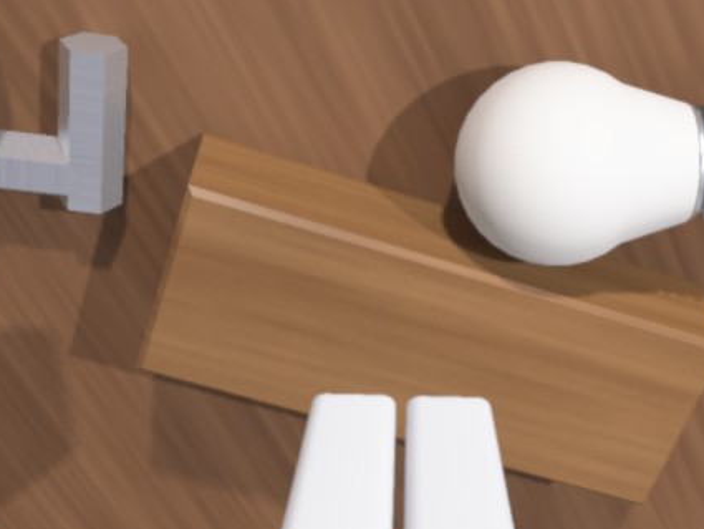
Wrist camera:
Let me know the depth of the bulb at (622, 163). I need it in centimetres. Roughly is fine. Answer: Around 17 centimetres.
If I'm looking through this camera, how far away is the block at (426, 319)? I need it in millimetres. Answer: 184 millimetres from the camera.
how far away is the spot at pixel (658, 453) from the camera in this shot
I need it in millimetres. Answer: Estimated at 195 millimetres.
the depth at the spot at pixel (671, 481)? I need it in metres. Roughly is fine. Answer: About 0.22 metres.
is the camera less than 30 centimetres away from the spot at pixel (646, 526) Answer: Yep.
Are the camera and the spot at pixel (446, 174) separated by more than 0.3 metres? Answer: Nope.
